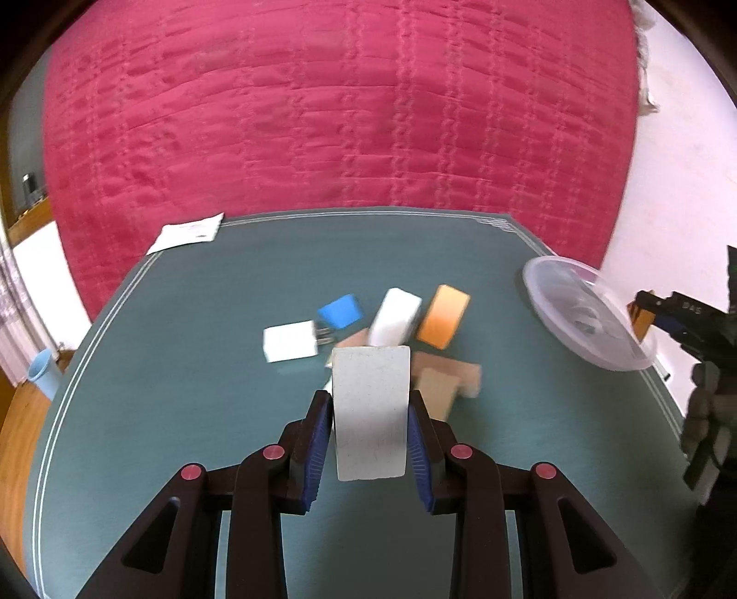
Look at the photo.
the orange block at column 443, row 315_width (meters): 0.034
camera proximity the bowl vs the white charger: white charger
the blue block at column 340, row 311–the green table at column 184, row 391 distance (meters): 0.171
farther of the white paper and the green table: white paper
further back: the pale grey-white block at column 371, row 409 or the white block at column 394, row 316: white block
